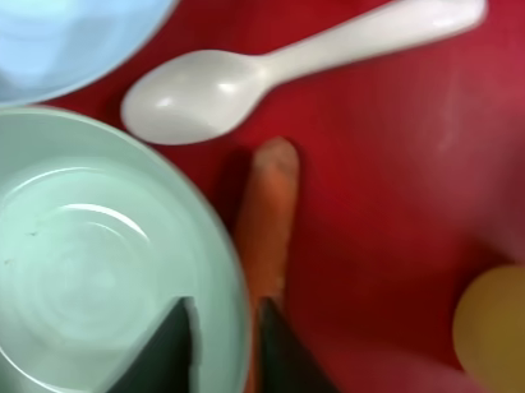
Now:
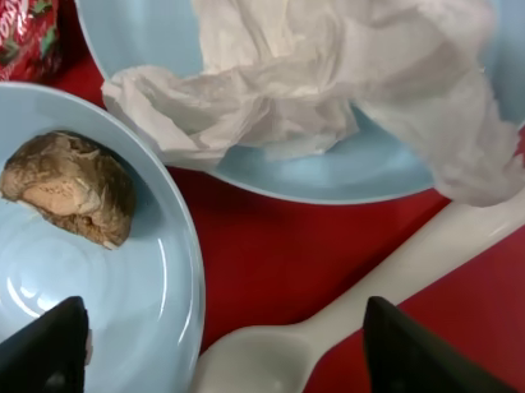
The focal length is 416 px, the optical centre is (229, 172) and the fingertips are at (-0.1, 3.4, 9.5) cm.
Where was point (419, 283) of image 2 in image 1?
[368, 49]
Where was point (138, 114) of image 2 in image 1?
out of view
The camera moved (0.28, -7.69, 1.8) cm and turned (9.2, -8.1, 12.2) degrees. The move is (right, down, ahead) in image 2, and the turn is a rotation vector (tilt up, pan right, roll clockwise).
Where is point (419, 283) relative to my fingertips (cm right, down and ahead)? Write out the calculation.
In image 1: (368, 49)
Lens distortion: small
Corrected for the turn = (368, 49) rotated by (-9.2, 8.1, -12.2) degrees = (406, 81)
Parallax in y = 81 - 283 = -202 px
Pixels from centre = 81 - 172 = -91 px
Depth = (focal length · move down - pixels from centre · move ahead) / parallax = (416 · (-7.69) - (-91) · 1.8) / (-202) = (-3199.04 - (-163.8)) / (-202) = -3035.24 / (-202) = 15.0 cm
Right of the camera = (x - centre x) · depth / focal length = (419 - 229) · 15.0 / 416 = 6.9 cm
Down from the camera = (y - centre y) · depth / focal length = (283 - 172) · 15.0 / 416 = 4.0 cm
Offset = (right, down, depth) - fingertips = (6.9, 4.0, 15.0) - (-0.1, 3.4, 9.5) = (7.0, 0.6, 5.5) cm
Would the fingertips close on that exact spot? no
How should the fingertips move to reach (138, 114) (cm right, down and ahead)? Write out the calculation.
In image 1: out of view, so can't triangulate
Depth ≈ 12.0 cm
Right of the camera = (x - centre x) · depth / focal length = (138 - 229) · 12.0 / 416 = -2.6 cm
Down from the camera = (y - centre y) · depth / focal length = (114 - 172) · 12.0 / 416 = -1.7 cm
Offset = (right, down, depth) - fingertips = (-2.6, -1.7, 12.0) - (-0.1, 3.4, 9.5) = (-2.5, -5.1, 2.5) cm
Would the fingertips close on that exact spot? no
